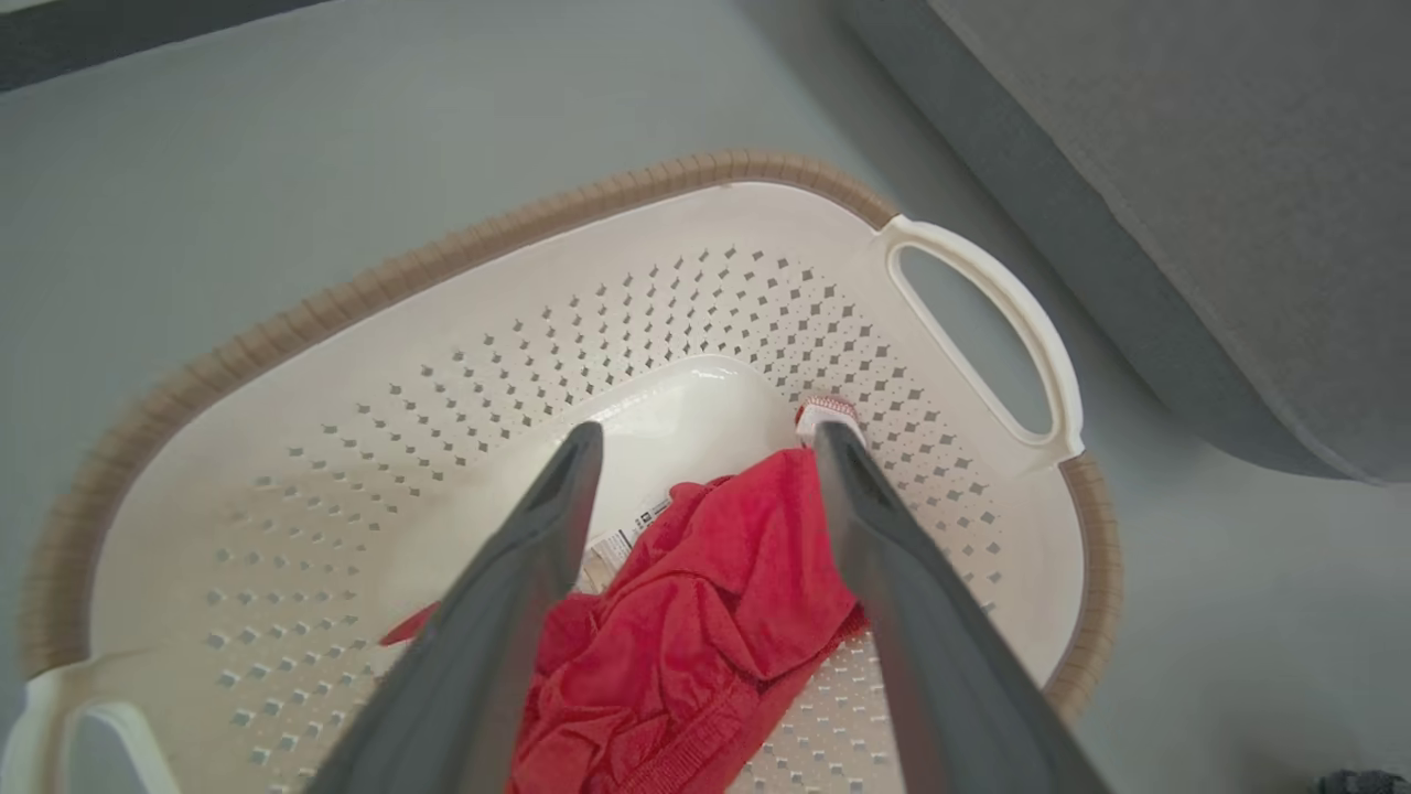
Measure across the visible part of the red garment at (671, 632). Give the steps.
Real size ≈ 9.3 cm
Endpoints: (616, 576), (770, 731)
Apparent size = √((770 − 616)² + (731 − 576)²) = 218 px
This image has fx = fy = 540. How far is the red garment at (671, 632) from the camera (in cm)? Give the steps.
Distance from the camera = focal length × real size ÷ apparent size = 540 × 9.3 ÷ 218 = 23.0 cm
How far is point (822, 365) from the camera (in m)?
0.268
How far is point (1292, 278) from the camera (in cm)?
24.7
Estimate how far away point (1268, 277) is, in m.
0.254
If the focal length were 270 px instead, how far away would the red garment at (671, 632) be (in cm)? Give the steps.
Distance from the camera = focal length × real size ÷ apparent size = 270 × 9.3 ÷ 218 = 11.5 cm
